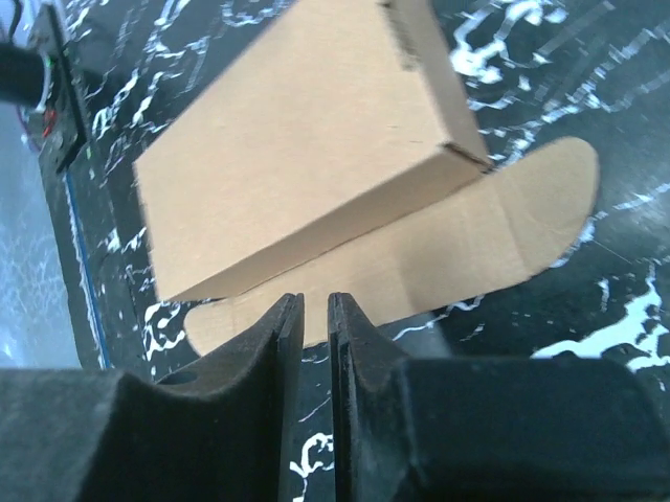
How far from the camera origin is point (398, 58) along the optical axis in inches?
5.64

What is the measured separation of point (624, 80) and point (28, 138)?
24.31 inches

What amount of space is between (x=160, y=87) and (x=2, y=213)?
0.423 m

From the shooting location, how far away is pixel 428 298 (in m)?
0.191

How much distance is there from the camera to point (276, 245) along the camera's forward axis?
184 millimetres

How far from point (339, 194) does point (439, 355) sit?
89 mm

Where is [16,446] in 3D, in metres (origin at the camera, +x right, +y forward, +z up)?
(-0.024, 0.031, -0.015)

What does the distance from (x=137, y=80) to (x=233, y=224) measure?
24.3 cm

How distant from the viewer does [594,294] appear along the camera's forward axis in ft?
0.500

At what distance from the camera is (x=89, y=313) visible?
40.0 cm

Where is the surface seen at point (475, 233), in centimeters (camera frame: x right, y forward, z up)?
(6.1, 17.9, 0.9)

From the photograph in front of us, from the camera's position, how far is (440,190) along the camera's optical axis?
172 millimetres

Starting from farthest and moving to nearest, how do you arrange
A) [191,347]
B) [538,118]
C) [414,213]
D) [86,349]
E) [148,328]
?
[86,349]
[148,328]
[191,347]
[414,213]
[538,118]

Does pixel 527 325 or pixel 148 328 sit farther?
pixel 148 328

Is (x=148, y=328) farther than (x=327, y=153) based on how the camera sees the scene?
Yes

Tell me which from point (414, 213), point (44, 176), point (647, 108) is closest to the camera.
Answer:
point (647, 108)

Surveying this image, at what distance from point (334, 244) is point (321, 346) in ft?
0.204

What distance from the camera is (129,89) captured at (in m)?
0.361

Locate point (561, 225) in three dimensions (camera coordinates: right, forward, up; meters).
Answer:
(0.088, 0.159, 0.011)

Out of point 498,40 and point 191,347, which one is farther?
point 191,347

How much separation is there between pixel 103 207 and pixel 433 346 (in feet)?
1.137

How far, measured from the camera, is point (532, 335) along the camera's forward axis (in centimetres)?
16.5

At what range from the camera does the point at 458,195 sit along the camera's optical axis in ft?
0.594
